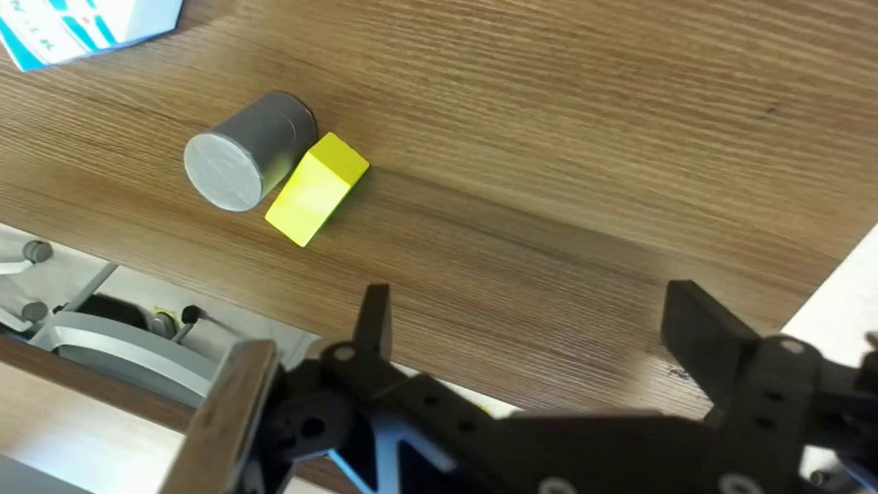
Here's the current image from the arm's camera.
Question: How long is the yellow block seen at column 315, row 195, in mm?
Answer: 64 millimeters

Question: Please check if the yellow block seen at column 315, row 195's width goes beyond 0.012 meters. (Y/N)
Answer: Y

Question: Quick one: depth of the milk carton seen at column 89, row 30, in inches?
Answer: 9.6 inches

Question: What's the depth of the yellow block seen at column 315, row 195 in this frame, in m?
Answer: 0.273 meters

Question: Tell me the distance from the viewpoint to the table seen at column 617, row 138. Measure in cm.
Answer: 24.3 centimeters

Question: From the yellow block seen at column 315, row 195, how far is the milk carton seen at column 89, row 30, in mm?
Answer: 131 millimeters

